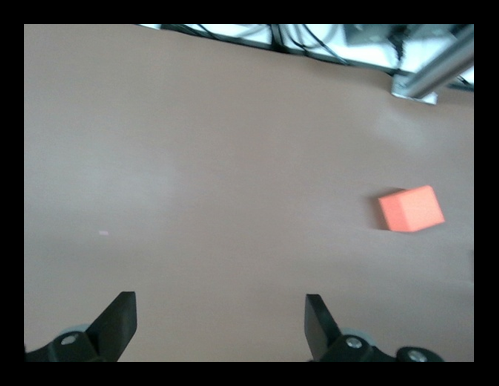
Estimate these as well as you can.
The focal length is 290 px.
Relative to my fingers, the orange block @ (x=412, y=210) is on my right.
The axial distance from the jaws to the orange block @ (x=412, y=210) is 310 mm.
